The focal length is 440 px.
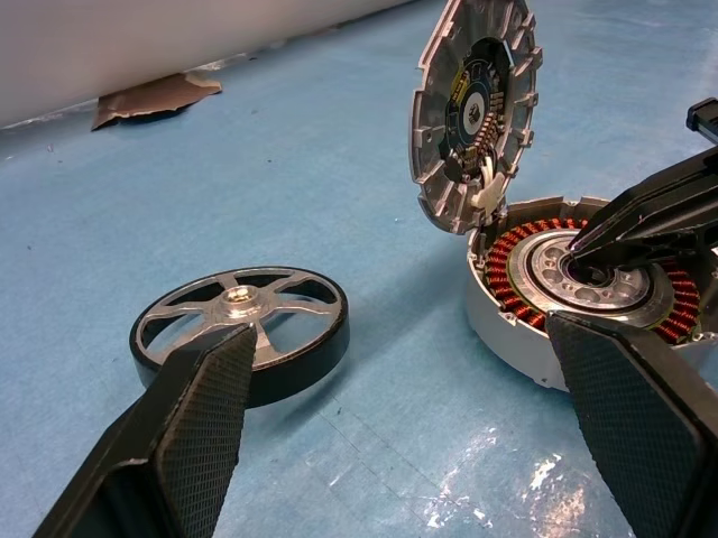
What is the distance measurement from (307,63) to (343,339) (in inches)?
16.10

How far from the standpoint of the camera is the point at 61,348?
21.4cm

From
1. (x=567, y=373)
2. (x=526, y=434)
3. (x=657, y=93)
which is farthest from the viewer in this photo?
(x=657, y=93)

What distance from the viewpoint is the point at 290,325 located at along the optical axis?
0.198 m

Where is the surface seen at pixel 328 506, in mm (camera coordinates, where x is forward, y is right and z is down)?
(154, -11, 81)

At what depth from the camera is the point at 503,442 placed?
6.57 inches

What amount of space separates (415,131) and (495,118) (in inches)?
2.19

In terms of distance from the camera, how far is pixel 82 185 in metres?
0.330

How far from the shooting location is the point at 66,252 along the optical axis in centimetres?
27.1

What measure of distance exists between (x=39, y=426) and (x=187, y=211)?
0.155 metres

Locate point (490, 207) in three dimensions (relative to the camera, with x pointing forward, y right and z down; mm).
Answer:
(189, 55, -29)

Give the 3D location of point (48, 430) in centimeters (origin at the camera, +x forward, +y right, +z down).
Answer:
(18.1, -13.0, 6.5)

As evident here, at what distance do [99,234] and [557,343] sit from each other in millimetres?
283

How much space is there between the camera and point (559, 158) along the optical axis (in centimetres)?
31.1

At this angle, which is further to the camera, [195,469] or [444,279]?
[444,279]

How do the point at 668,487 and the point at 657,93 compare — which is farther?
the point at 657,93

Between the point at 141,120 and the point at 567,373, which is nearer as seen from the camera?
the point at 567,373

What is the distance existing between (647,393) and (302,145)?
12.74 inches

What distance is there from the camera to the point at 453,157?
16.7 centimetres

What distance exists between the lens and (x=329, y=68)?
1.549 ft

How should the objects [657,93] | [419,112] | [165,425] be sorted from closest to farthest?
1. [165,425]
2. [419,112]
3. [657,93]

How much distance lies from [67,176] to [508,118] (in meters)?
0.332

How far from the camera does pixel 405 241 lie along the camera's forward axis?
25.7 cm
